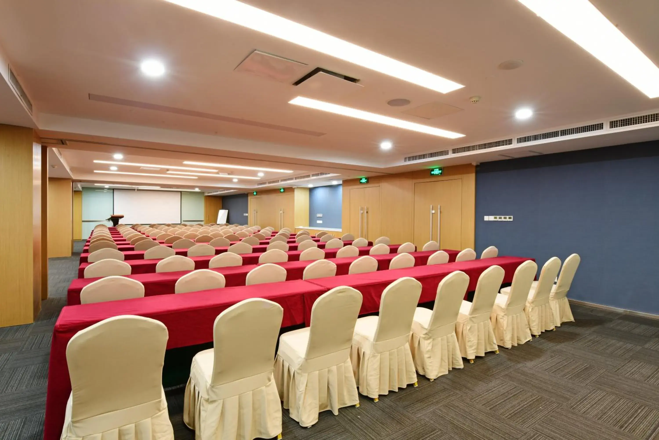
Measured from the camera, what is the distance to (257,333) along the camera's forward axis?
222 centimetres

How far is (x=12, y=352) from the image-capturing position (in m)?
3.93

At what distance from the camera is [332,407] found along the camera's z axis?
2.70 metres

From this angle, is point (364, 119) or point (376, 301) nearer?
point (376, 301)

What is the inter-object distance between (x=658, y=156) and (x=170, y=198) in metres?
23.1

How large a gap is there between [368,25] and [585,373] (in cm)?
412

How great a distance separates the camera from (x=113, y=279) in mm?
3227

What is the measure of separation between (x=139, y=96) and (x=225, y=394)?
3986mm

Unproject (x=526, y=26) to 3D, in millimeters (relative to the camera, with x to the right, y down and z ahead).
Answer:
(1568, -1540, 2613)

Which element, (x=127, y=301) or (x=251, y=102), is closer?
(x=127, y=301)

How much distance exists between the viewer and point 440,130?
19.8 ft

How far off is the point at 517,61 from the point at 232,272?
4.19m

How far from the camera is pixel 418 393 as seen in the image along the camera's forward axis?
10.1 feet

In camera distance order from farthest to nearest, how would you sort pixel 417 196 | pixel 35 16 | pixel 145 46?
pixel 417 196 > pixel 145 46 > pixel 35 16

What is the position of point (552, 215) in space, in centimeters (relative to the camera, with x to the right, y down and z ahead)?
(467, -9, 689)

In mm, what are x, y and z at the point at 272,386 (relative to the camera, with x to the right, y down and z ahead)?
(-422, 1231, 2428)

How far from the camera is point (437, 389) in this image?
3.14 m

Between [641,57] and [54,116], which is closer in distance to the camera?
[641,57]

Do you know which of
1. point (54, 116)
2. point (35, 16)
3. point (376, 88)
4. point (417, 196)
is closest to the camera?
point (35, 16)

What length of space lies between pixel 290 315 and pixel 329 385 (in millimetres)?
746

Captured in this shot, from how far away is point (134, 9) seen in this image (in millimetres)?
2455

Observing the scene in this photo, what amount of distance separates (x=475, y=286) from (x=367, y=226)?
6.72 metres

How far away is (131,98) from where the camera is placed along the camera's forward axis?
14.5 feet
